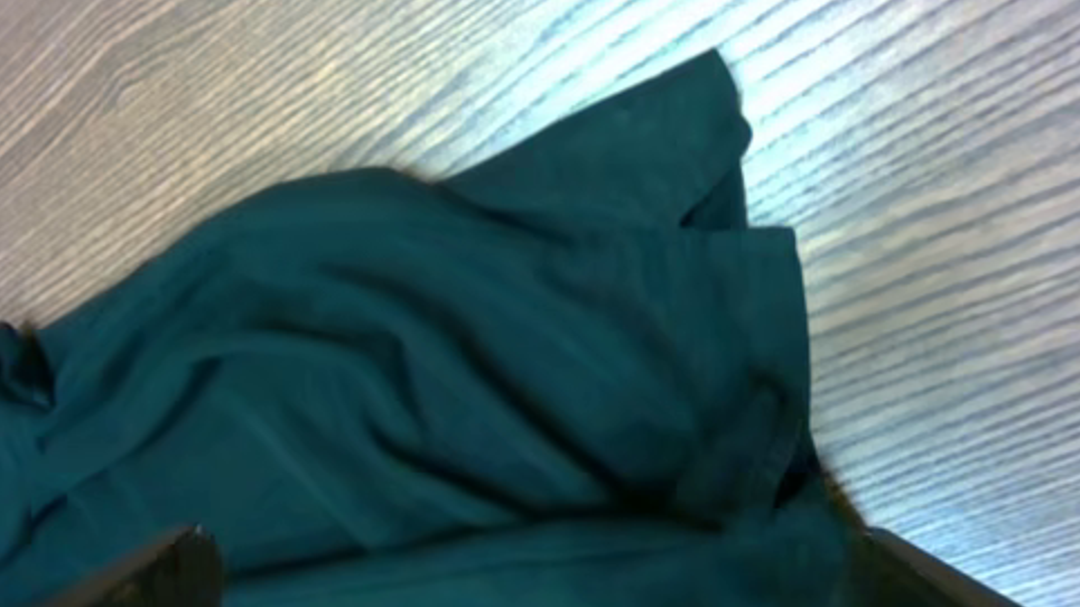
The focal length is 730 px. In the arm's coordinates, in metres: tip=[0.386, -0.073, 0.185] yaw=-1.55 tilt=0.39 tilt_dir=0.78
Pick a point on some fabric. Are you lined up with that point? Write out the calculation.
Fabric: at (451, 381)
Spot straight below the gripper: (665, 322)
Error right in the image ≈ -0.086 m
Error up in the image ≈ -0.029 m
Image right, in the arm's axes = (cos(yaw), sin(yaw)) = (cos(-1.55), sin(-1.55)) = (0.021, -1.000)
Image up, in the arm's axes = (-sin(yaw), cos(yaw)) = (1.000, 0.021)
Move = error right × image right + error up × image up = -0.086 × (0.021, -1.000) + (-0.029) × (1.000, 0.021) = (-0.031, 0.085) m
New position = tip + move = (0.386, -0.073) + (-0.031, 0.085) = (0.355, 0.012) m
Distance to move = √((-0.031)² + 0.085²) = 0.090 m
Lined up (within 0.02 m)? 0.090 ≥ 0.02, so no
